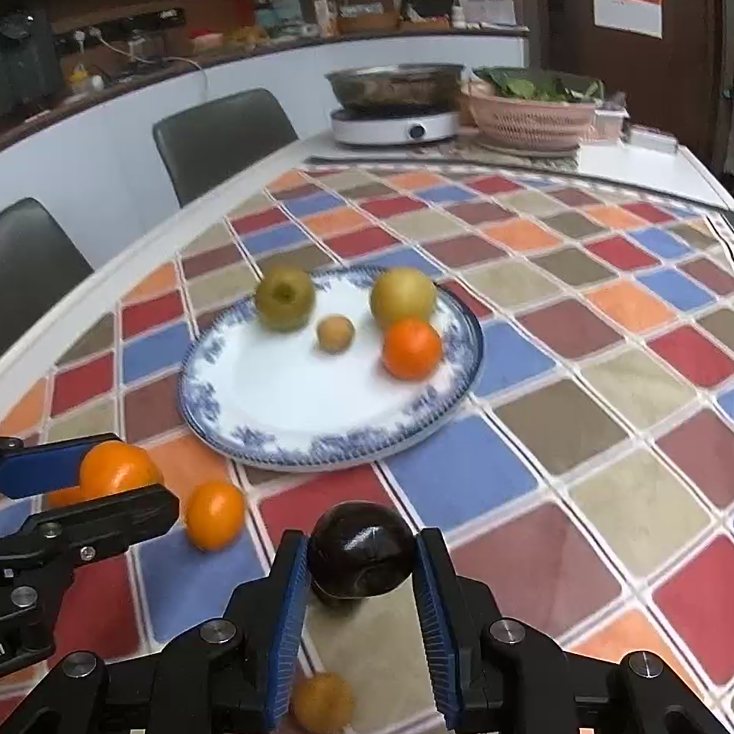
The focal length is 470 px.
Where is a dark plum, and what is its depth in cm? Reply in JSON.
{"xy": [362, 552], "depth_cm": 11.2}
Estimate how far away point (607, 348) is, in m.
0.32
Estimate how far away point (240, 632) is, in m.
0.08
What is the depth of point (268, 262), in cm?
46.9
